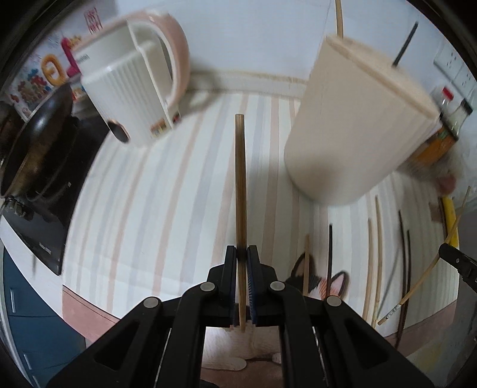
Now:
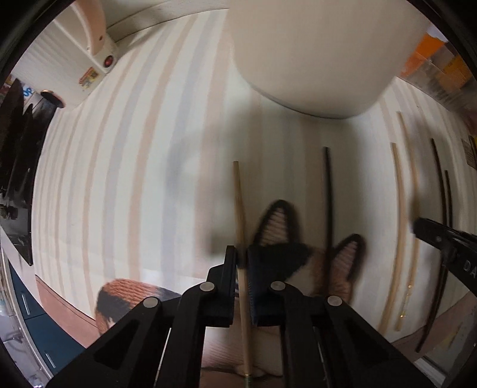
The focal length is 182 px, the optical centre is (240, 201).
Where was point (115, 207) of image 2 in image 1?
[197, 247]
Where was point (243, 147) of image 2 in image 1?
[288, 222]
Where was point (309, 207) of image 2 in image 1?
[319, 257]
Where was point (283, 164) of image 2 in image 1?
[308, 233]
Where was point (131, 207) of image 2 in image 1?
[212, 249]
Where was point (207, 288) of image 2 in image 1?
on the gripper
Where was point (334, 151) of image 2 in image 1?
[334, 226]
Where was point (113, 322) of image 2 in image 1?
hidden
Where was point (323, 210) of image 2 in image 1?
[326, 258]
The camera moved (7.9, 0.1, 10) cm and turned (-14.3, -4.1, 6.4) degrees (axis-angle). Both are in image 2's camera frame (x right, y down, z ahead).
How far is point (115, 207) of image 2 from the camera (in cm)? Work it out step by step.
In image 1: (197, 247)
Lens distortion: too large to triangulate
Depth by eye ≈ 13.8 cm
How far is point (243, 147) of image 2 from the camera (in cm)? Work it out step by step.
In image 1: (288, 222)
Lens distortion: small
With the camera's turn undone = (288, 222) rotated by (14.3, 4.1, -6.4) degrees = (302, 170)
Parallax in x = 302 − 243 = 59 px
Pixels from centre = 302 − 240 = 62 px
Depth = (focal length × move right − pixels from centre × move ahead) ÷ parallax = (182 × 7.9 − 62 × 10) ÷ 59 = (1437.8 − 620) ÷ 59 = 817.8 ÷ 59 = 13.9 cm
